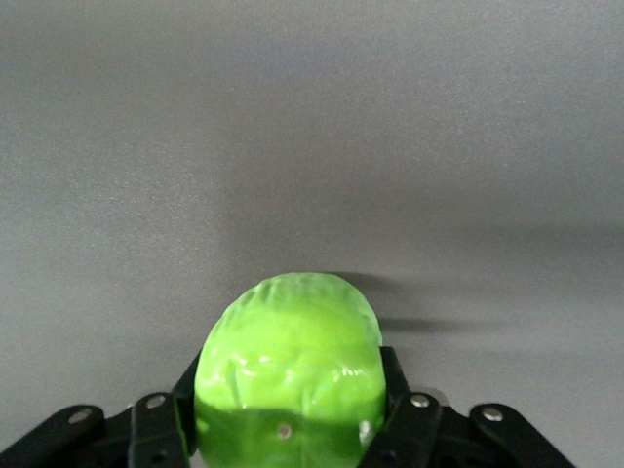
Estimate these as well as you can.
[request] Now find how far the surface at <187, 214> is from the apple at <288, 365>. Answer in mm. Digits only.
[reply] 99
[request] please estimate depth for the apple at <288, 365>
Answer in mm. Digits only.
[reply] 104
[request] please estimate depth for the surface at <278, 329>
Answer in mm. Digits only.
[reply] 110
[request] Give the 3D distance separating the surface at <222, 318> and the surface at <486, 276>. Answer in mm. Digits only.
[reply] 117
